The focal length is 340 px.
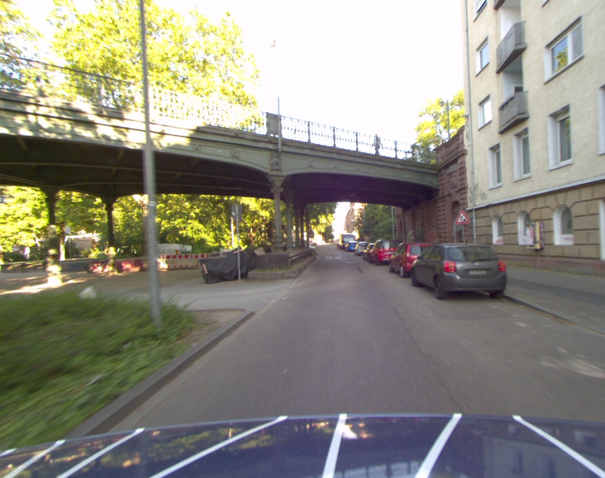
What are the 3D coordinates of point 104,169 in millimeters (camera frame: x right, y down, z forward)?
(-8415, -2991, 16038)

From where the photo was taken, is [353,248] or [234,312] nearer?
[234,312]

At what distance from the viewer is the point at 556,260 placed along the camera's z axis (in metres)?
11.3

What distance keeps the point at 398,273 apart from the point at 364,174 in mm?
6407

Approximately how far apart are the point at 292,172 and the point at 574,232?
11.9 m

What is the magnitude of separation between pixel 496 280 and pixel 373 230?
1925 inches

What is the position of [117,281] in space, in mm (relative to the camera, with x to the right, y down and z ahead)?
(-9307, 2204, 18795)

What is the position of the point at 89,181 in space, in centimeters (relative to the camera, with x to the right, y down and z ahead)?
(-1048, -290, 1862)

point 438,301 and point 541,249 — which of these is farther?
point 541,249

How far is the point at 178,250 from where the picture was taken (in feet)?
96.9

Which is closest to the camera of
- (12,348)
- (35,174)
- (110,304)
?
(12,348)

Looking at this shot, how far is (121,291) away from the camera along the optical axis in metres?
14.5

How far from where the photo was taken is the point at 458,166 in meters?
19.7

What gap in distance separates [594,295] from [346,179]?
15.2 m

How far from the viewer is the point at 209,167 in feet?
59.7

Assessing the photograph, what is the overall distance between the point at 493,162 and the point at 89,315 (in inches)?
671

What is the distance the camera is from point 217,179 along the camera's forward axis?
2187 centimetres

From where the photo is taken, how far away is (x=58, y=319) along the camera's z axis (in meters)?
5.38

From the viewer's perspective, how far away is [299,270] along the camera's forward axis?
15.5 meters

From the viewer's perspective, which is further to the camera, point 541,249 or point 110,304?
point 541,249

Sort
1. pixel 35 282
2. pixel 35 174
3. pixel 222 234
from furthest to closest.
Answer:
pixel 222 234
pixel 35 282
pixel 35 174

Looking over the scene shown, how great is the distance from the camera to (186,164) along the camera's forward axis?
1762 cm

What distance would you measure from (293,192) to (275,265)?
7.59 m
